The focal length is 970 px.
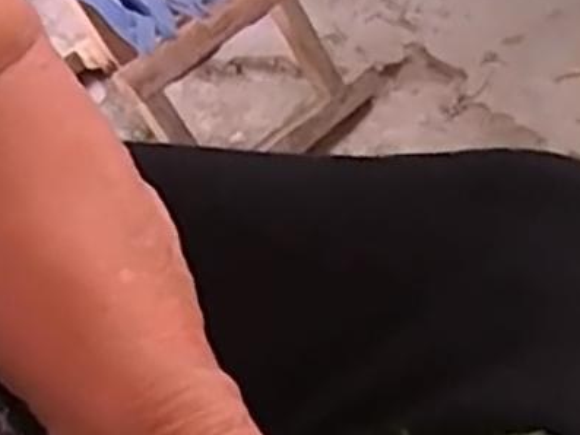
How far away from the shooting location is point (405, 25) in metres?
0.948

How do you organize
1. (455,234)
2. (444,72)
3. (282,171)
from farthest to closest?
(444,72) → (282,171) → (455,234)

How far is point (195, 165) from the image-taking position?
0.368 meters

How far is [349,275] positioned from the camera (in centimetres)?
33.6

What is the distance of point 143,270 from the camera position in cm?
30.8

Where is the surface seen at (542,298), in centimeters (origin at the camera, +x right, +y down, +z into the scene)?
(8.1, 2.6, 31.0)

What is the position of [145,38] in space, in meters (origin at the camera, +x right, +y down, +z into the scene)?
(-0.097, -0.120, 0.649)

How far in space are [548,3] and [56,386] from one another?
0.787m

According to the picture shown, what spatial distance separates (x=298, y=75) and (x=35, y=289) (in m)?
0.657

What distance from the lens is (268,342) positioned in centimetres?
34.0

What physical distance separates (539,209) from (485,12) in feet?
2.217

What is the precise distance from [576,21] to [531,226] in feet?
2.302

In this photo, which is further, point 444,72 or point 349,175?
point 444,72

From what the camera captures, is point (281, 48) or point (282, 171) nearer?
point (282, 171)

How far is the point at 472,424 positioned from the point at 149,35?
0.404 metres

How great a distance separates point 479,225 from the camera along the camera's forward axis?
0.321 meters

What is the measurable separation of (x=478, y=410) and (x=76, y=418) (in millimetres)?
128

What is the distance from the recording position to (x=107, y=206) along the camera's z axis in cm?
30.9

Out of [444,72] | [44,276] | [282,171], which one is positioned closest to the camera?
[44,276]

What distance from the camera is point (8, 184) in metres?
0.300

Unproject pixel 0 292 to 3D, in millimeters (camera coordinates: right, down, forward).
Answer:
(-86, 22, 298)

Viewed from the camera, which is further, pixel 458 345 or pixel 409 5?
pixel 409 5

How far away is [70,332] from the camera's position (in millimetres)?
294
